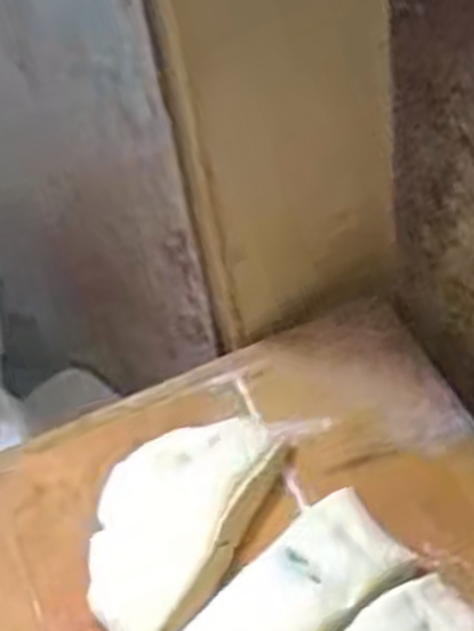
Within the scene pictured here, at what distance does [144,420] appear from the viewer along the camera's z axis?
0.747 meters

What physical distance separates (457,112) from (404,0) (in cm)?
7.4

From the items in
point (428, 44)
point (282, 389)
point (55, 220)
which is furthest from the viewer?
point (55, 220)

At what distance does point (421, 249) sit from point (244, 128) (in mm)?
158

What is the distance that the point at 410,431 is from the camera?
2.330 feet

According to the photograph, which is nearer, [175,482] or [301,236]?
[175,482]

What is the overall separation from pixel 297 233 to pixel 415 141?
138mm

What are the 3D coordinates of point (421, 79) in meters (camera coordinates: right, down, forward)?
(0.118, -0.150, 0.637)

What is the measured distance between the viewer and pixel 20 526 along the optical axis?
0.714m

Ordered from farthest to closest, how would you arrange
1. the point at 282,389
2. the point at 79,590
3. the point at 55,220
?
1. the point at 55,220
2. the point at 282,389
3. the point at 79,590

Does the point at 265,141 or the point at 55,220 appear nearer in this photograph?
the point at 265,141

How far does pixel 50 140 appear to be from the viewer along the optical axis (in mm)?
860

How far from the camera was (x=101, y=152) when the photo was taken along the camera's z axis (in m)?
0.778

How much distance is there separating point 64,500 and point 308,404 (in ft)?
0.622

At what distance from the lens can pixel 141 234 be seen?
2.741ft

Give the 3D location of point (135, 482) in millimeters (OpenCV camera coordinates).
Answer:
(-71, 118, 701)

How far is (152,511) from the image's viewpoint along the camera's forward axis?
686 millimetres

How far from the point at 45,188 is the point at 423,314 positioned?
1.199 feet

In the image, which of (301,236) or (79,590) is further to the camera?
(301,236)

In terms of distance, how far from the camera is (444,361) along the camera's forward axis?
2.669 ft

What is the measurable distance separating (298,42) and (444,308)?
0.226 metres

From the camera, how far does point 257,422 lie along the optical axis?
0.716m

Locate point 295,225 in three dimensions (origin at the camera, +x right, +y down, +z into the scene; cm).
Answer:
(4.6, -6.9, 77.1)
